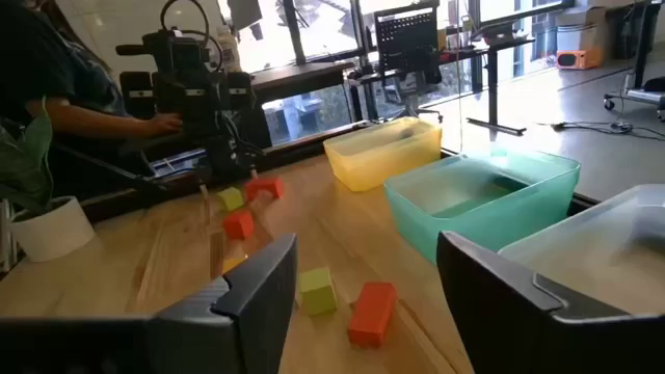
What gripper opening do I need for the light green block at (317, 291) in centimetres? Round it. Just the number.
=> 3
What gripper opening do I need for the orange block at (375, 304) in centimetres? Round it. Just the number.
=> 3
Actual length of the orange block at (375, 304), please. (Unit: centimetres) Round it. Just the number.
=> 6
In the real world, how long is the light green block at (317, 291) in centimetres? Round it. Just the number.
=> 4
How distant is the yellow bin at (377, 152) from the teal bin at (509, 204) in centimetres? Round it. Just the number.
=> 24
